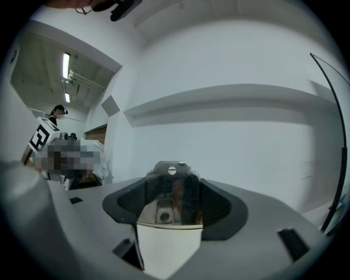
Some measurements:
Depth check: which is nearer the camera, the spot at pixel (160, 93) or the spot at pixel (238, 104)? Answer in a sentence.
The spot at pixel (160, 93) and the spot at pixel (238, 104) differ in depth, and the closer of them is the spot at pixel (238, 104).
Depth check: which is nearer the camera, the spot at pixel (163, 127) or the spot at pixel (182, 155)? Answer in a sentence.
The spot at pixel (163, 127) and the spot at pixel (182, 155) differ in depth, and the closer of them is the spot at pixel (182, 155).
Depth check: which is nearer the camera, the spot at pixel (190, 161) or the spot at pixel (136, 67)? Answer in a sentence.
The spot at pixel (190, 161) and the spot at pixel (136, 67) differ in depth, and the closer of them is the spot at pixel (190, 161).
Are the camera and the spot at pixel (208, 72) separated by more than 30 cm?
Yes
